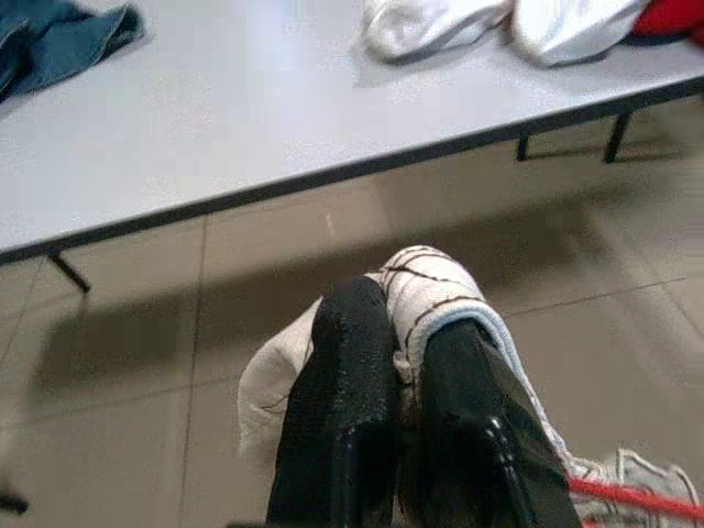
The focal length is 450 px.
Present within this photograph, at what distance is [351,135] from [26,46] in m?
0.454

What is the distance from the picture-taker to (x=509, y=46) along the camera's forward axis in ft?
1.305

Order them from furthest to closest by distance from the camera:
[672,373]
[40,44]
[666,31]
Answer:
[672,373] > [40,44] > [666,31]

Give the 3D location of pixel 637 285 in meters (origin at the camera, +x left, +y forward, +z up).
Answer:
(-0.659, 1.022, -0.035)

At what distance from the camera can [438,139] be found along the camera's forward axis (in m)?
0.344

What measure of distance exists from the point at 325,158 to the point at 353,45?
0.586 feet

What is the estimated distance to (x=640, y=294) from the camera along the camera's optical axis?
1007mm

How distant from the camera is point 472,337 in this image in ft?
0.221

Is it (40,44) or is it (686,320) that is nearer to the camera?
(40,44)

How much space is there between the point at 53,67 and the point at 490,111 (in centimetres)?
52.0

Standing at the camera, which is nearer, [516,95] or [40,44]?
[516,95]

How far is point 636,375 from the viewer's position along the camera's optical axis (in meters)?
0.902

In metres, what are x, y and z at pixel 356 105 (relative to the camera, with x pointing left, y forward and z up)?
(-0.002, 0.391, 0.146)

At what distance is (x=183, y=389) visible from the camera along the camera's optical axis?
3.505 feet

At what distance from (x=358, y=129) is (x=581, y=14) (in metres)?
0.194

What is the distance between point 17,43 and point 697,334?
1269 mm

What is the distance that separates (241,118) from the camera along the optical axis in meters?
0.411

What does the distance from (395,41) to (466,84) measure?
77mm

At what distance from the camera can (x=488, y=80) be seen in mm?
377

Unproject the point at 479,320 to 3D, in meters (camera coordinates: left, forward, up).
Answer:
(-0.020, 0.072, -0.008)

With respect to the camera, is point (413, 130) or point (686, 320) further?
point (686, 320)

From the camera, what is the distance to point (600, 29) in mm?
334

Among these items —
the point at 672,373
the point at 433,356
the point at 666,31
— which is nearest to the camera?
the point at 433,356
